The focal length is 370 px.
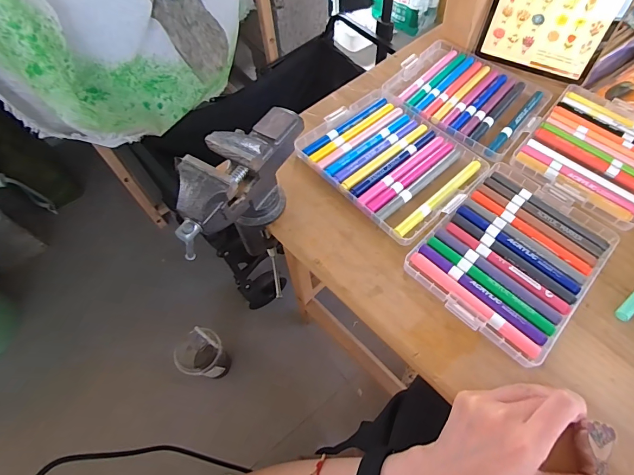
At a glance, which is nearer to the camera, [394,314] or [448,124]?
[394,314]

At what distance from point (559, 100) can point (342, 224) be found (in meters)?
0.337

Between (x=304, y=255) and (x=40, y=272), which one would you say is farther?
(x=40, y=272)

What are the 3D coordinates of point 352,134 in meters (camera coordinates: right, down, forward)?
(0.044, -0.124, 0.443)

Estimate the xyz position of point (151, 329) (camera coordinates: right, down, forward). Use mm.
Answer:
(-429, 244, 1021)

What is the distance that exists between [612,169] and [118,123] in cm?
79.5

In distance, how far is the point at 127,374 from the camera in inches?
38.99

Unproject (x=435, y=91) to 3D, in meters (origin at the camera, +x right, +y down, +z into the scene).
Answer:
(0.157, -0.193, 0.473)

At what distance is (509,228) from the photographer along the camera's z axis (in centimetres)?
36.5

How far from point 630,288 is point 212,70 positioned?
2.583 ft

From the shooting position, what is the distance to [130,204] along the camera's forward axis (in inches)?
44.33

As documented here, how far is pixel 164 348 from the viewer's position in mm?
981

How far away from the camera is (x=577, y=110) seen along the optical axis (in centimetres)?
44.5

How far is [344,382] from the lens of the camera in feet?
2.911

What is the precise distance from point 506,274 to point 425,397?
7.25 inches

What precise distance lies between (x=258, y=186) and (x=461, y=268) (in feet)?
0.699

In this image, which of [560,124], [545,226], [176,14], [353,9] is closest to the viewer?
[545,226]

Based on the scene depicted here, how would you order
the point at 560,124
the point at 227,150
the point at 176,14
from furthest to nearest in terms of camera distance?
the point at 176,14 → the point at 560,124 → the point at 227,150

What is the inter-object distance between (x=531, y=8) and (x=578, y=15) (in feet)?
0.186

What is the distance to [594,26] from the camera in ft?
1.421

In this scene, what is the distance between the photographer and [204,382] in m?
0.928

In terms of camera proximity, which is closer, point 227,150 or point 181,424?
point 227,150

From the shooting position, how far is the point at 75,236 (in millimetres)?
1078
